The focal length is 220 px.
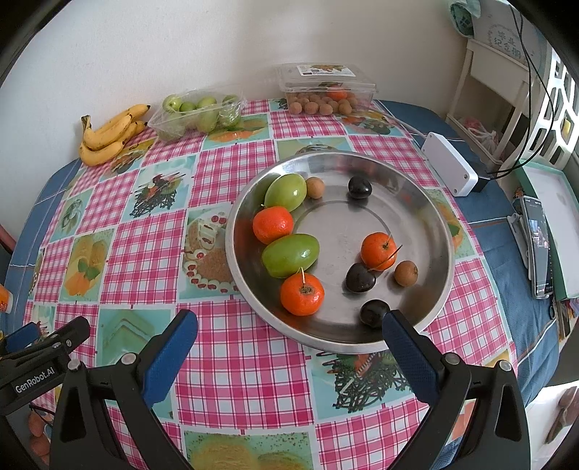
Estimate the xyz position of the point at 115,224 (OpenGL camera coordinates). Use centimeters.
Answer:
(-26.5, 3.7, -26.4)

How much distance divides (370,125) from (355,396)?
1.393ft

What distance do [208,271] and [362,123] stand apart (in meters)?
0.38

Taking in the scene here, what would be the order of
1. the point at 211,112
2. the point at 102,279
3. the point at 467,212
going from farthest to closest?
the point at 211,112, the point at 467,212, the point at 102,279

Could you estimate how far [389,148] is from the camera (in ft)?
1.06

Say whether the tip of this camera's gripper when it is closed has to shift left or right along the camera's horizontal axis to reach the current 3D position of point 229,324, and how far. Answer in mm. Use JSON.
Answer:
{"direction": "left", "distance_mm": 57}

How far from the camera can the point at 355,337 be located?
0.18 m

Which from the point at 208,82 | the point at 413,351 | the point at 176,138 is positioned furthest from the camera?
the point at 208,82

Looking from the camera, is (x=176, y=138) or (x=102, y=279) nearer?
(x=102, y=279)

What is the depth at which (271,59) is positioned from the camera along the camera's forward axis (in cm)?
35.7

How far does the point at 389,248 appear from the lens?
7.73 inches

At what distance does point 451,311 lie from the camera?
185mm

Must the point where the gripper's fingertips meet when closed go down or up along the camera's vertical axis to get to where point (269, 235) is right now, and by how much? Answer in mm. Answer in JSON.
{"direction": "up", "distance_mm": 49}

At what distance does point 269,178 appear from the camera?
0.25 meters

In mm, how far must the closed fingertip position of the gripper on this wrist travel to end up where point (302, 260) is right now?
75

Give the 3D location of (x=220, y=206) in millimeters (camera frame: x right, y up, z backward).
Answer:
(-85, 52, -267)

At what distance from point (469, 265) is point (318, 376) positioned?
0.22 meters

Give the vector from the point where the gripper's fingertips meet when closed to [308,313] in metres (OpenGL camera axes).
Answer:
(0.016, -0.018, -0.050)

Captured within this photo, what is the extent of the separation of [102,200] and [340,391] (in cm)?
46.0

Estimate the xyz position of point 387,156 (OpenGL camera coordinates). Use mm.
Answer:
(158, 147, -310)

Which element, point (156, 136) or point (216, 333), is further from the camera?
point (156, 136)

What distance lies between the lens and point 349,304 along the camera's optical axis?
20.1 centimetres

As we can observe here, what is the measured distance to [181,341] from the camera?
0.08m

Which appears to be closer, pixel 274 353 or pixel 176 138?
pixel 274 353

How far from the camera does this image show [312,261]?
0.20m

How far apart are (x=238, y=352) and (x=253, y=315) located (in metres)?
0.04

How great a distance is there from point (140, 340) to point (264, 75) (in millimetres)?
541
